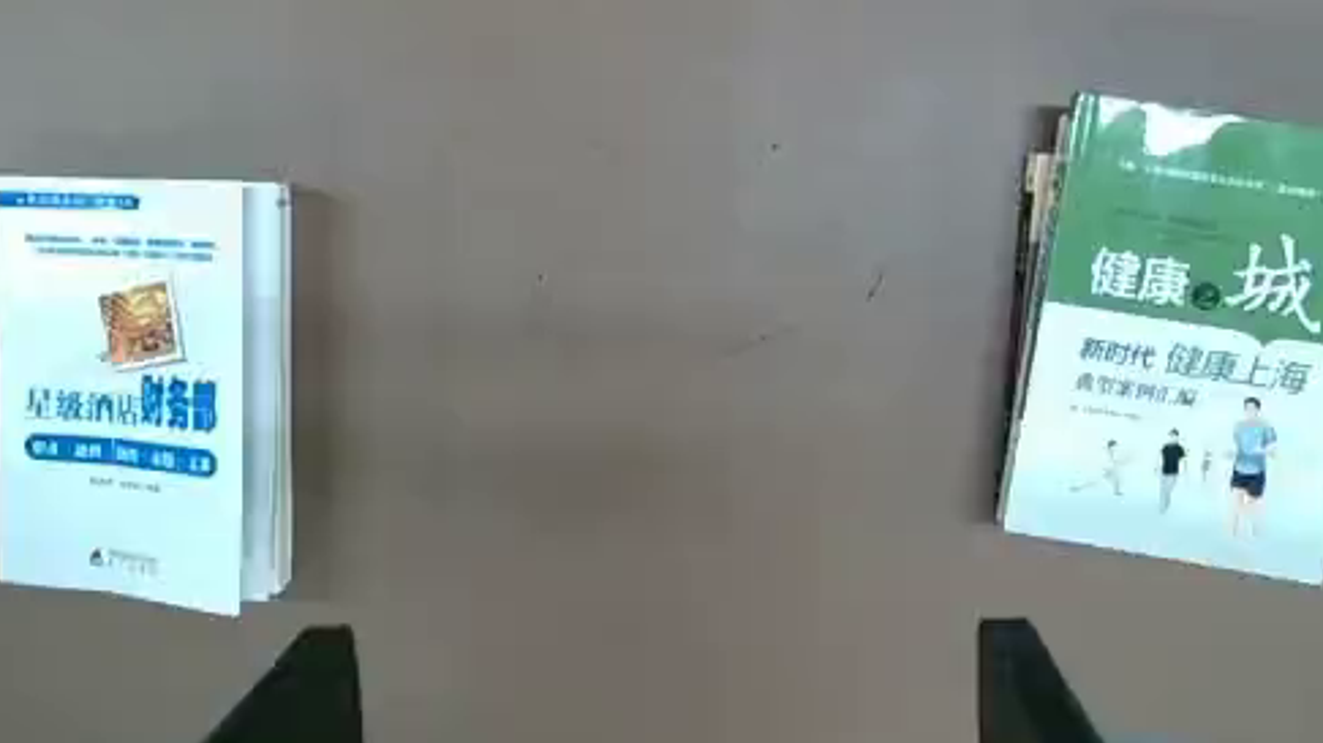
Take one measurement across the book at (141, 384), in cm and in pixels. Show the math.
True span ≈ 23.3 cm
Edge pixels: (141, 180), (141, 597)
Span in the image = 597 - 180 = 417 px
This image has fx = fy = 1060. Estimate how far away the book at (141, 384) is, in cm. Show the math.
Distance from the camera = focal length * true span / span in the image = 1060 * 23.3 / 417 = 59.2 cm
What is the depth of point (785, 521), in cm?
61.3
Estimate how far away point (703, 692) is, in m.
0.619
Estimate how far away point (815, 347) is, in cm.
60.8
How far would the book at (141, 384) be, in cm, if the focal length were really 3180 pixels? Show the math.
Distance from the camera = focal length * true span / span in the image = 3180 * 23.3 / 417 = 177.7 cm
